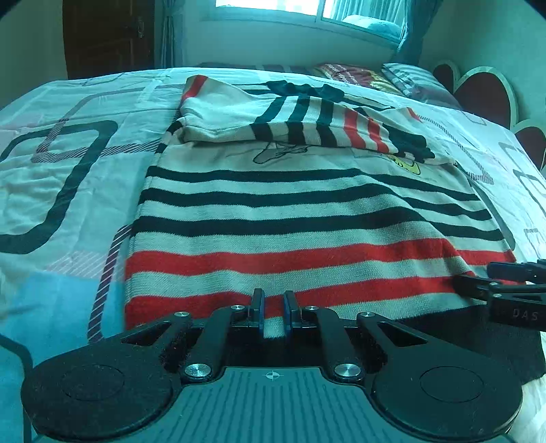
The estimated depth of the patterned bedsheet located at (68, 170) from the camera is 22 cm.
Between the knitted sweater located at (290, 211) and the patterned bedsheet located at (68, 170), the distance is 26 cm.
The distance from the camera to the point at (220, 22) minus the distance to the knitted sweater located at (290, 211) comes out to 110 cm.
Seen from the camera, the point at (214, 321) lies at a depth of 9 cm.
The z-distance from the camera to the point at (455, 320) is 16 cm.
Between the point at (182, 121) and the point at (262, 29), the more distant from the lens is the point at (262, 29).
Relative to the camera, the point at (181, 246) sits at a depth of 18 cm.
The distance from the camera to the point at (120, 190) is 21 cm.
